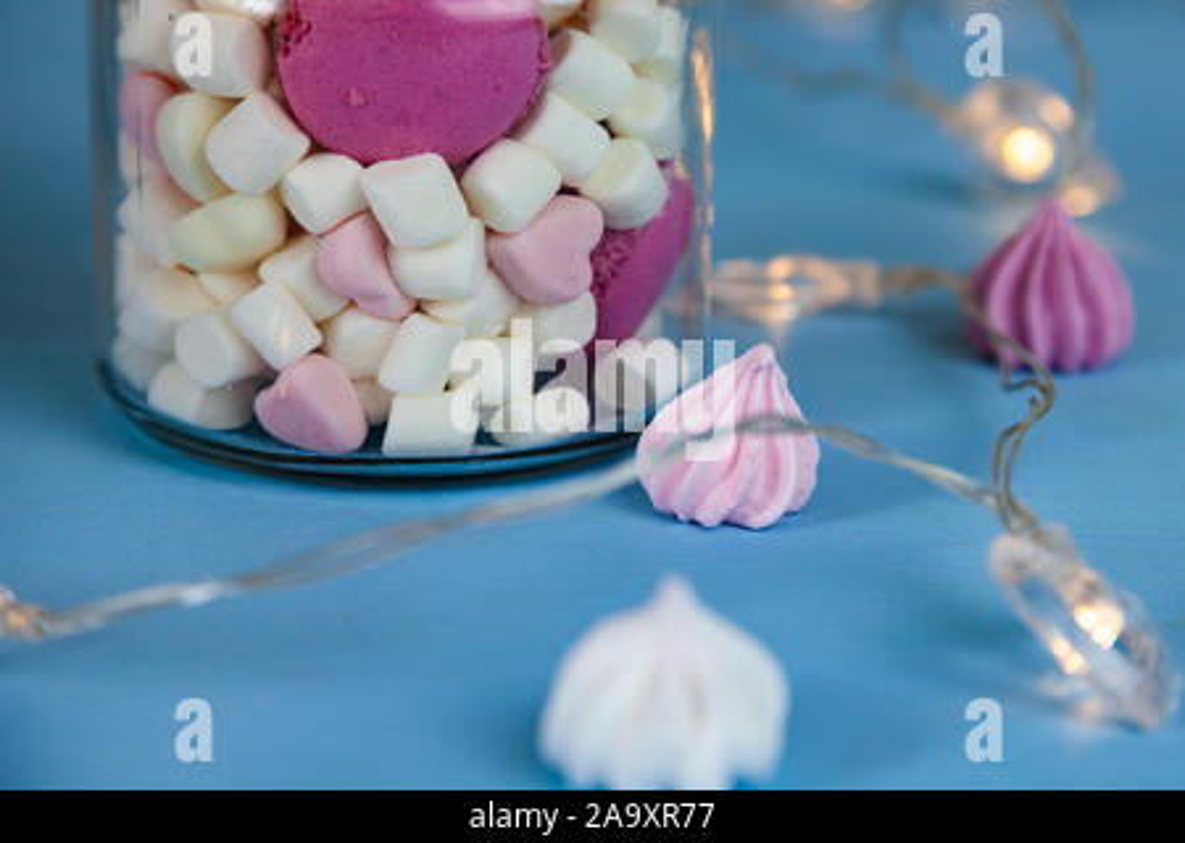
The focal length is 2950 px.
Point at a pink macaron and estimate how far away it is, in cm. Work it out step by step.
Position in the image: (641, 262)
Edges: (599, 338), (688, 180)
Span in the image = sqrt((688 - 599)^2 + (338 - 180)^2) = 181 px
Physical span ≈ 3.2 cm
Distance from the camera = focal length * physical span / span in the image = 2950 * 3.2 / 181 = 52.2 cm
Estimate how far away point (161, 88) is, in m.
0.501
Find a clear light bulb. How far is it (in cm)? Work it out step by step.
Position in the image: (1088, 625)
Edges: (1007, 536), (1167, 715)
Span in the image = sqrt((1167 - 1007)^2 + (715 - 536)^2) = 240 px
Physical span ≈ 3.6 cm
Distance from the camera = focal length * physical span / span in the image = 2950 * 3.6 / 240 = 44.2 cm
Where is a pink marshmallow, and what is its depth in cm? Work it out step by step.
Position in the image: (551, 251)
Edges: (512, 288), (599, 209)
Span in the image = sqrt((599 - 512)^2 + (288 - 209)^2) = 118 px
Physical span ≈ 2.0 cm
Distance from the camera = focal length * physical span / span in the image = 2950 * 2.0 / 118 = 50.0 cm
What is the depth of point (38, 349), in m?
0.592
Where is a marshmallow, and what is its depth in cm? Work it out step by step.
Position in the image: (230, 233)
Edges: (175, 248), (285, 219)
Span in the image = sqrt((285 - 175)^2 + (248 - 219)^2) = 114 px
Physical span ≈ 1.9 cm
Distance from the camera = focal length * physical span / span in the image = 2950 * 1.9 / 114 = 49.2 cm
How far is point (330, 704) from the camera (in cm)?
43.5
